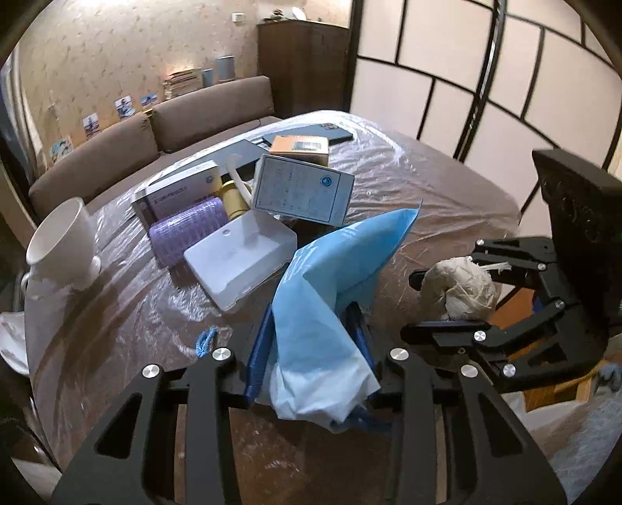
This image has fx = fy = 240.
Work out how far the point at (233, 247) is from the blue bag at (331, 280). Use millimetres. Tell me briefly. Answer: About 97 millimetres, straight-line.
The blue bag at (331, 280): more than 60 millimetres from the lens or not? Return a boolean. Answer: true
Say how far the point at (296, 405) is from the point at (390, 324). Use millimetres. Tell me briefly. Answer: Close to 118 millimetres.
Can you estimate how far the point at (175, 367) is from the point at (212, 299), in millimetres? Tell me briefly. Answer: Approximately 62 millimetres.
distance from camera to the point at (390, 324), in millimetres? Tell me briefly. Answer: That's 167 millimetres.
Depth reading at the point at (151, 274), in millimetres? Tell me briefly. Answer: It's 182 millimetres away.
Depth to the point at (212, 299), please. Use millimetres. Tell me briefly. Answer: Close to 172 millimetres.
